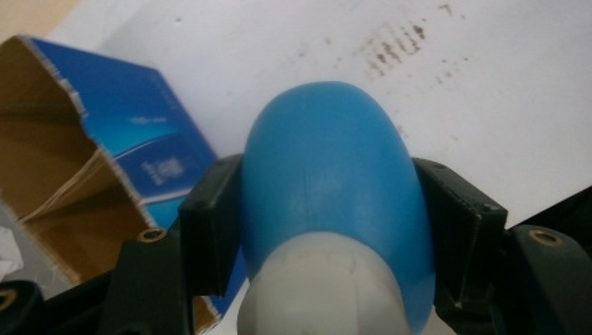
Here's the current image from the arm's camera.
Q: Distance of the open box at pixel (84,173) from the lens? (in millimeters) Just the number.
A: 223
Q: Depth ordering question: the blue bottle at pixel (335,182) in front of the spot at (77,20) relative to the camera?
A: yes
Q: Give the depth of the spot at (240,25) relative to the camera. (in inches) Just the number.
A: 13.3
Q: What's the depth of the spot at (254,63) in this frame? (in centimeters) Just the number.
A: 34.4
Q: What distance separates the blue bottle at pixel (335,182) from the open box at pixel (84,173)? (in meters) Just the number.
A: 0.221
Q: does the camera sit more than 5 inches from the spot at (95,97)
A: yes
